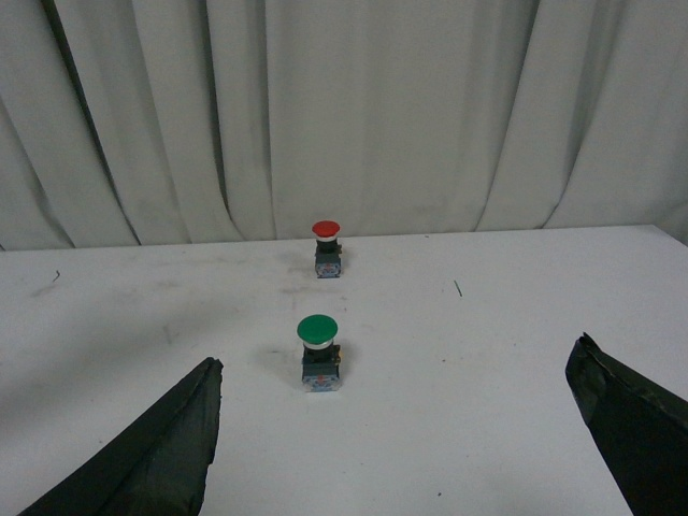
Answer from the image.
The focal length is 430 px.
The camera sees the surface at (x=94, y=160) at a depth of 61.4 cm.
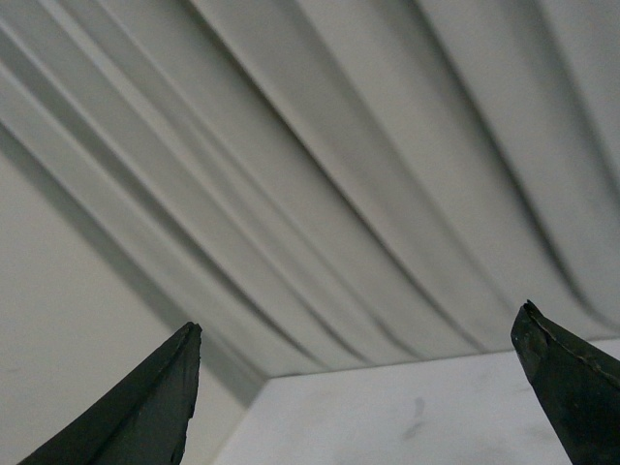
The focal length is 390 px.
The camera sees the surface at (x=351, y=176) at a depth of 41.7 cm.
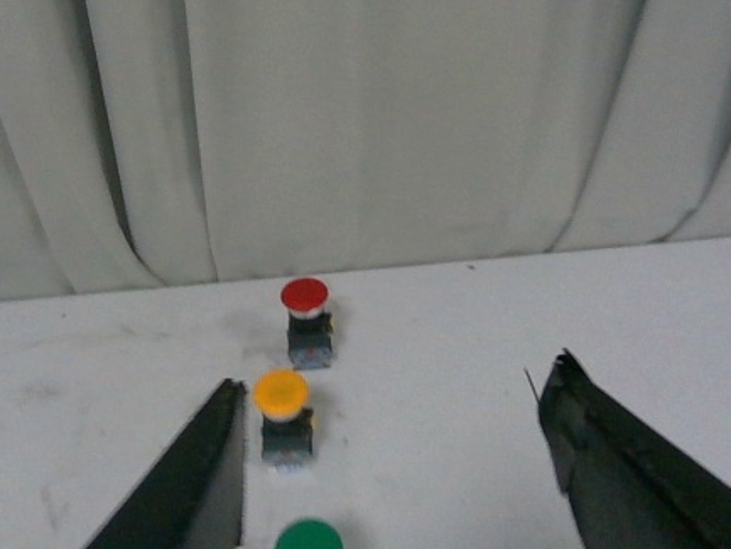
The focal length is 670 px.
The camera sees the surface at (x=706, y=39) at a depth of 52.3 cm.
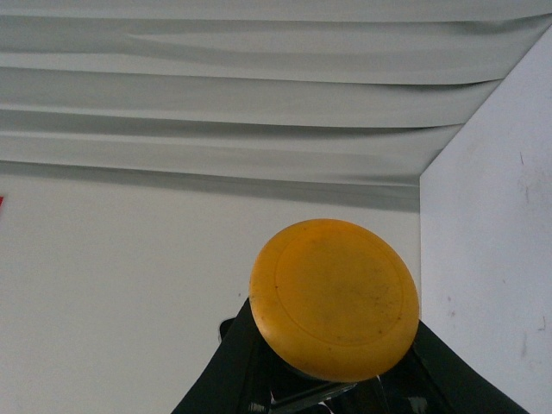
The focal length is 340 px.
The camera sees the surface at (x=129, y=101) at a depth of 56.2 cm.
